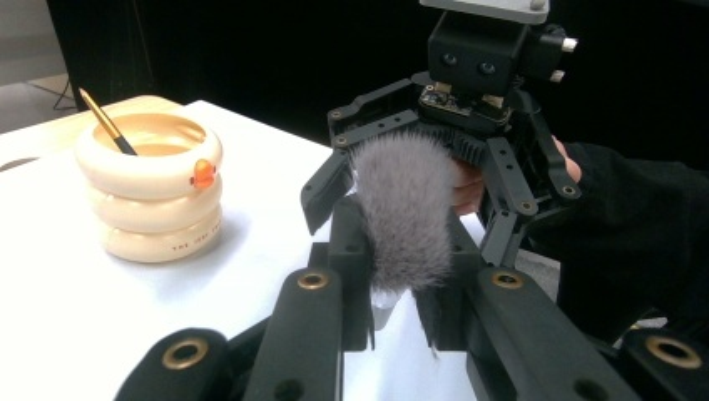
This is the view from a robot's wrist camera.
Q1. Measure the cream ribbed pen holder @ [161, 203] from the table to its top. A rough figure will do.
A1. 0.10 metres

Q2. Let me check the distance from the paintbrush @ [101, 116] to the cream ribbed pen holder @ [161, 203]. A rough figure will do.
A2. 0.08 metres

